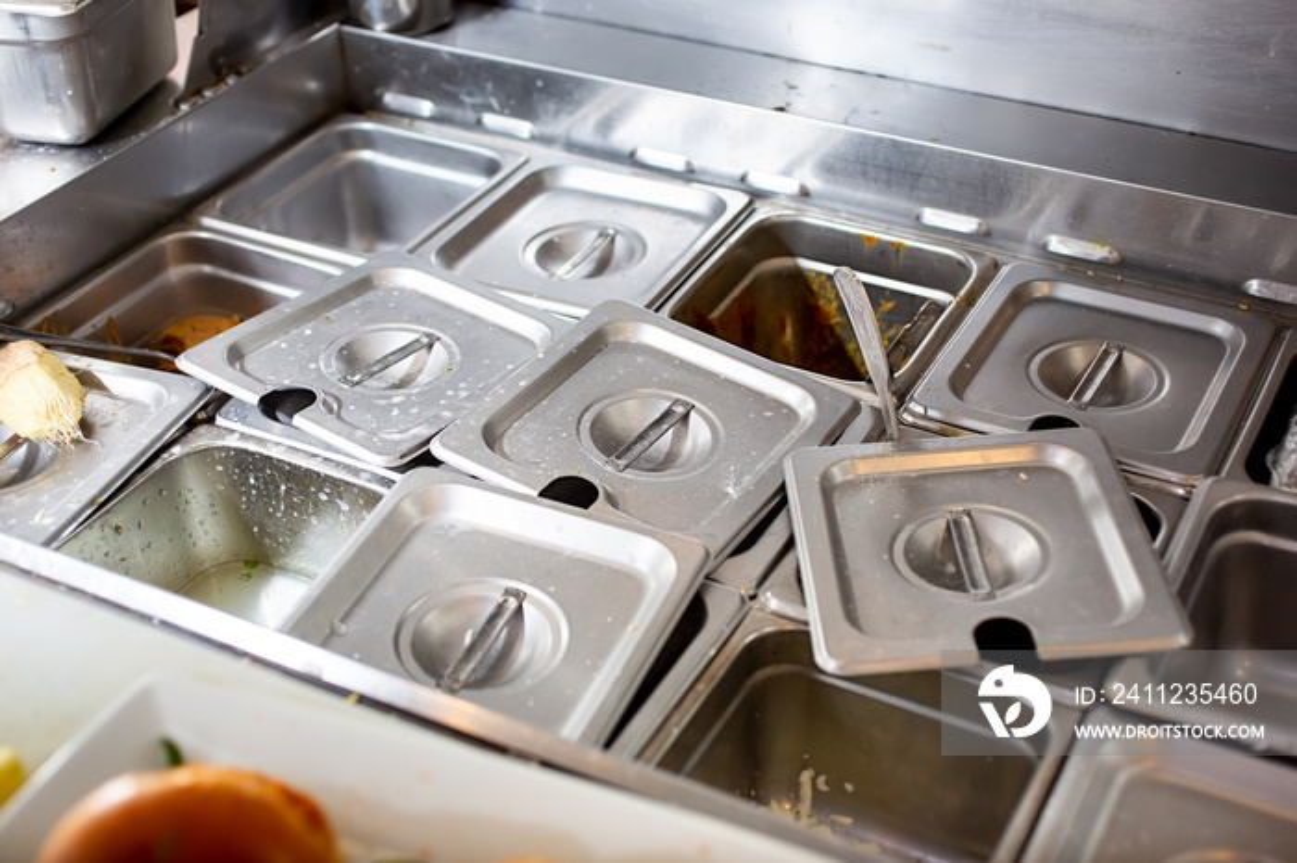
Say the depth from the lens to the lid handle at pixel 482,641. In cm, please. 92.4 cm
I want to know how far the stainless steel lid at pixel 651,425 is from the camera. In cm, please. 105.4 cm
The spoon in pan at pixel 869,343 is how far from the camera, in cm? 103.3 cm
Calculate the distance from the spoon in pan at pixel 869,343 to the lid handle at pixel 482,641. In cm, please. 27.3 cm
